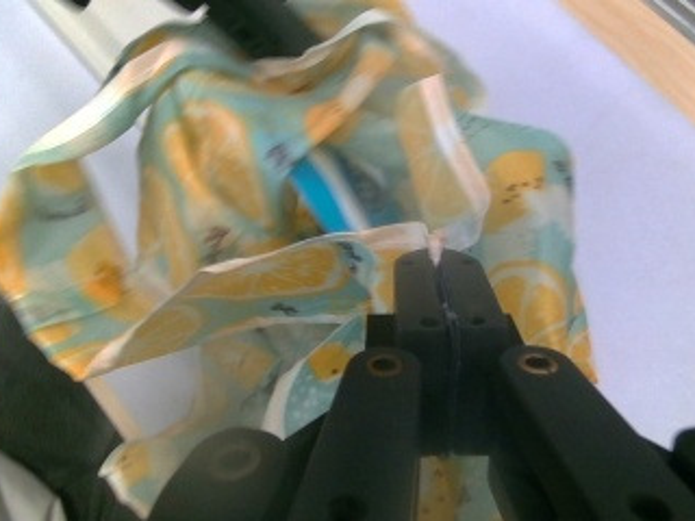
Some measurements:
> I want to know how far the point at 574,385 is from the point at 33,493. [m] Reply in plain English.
That's roughly 0.586 meters.
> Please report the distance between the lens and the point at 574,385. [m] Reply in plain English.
Estimated at 0.064 meters.
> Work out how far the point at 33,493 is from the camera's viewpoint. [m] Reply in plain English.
The camera is 0.493 meters from the point at 33,493.
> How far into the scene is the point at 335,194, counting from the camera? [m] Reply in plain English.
Close to 0.132 meters.
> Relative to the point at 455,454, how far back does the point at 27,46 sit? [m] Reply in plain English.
The point at 27,46 is 0.381 meters farther back.
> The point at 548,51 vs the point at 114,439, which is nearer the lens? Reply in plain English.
The point at 548,51 is closer.
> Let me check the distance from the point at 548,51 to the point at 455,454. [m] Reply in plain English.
Somewhere around 0.405 meters.
